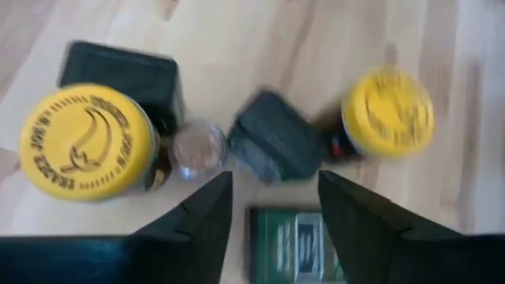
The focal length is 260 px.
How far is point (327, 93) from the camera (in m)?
0.249
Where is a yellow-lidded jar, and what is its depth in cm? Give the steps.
Location: (90, 139)
Edges: (89, 84), (89, 199)
Apparent size = 199 − 84 = 115 px
Real size ≈ 4.6 cm
Distance from the camera = focal length × real size / apparent size = 260 × 4.6 / 115 = 10.4 cm
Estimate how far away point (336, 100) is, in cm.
24.9
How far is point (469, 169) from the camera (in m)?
0.267
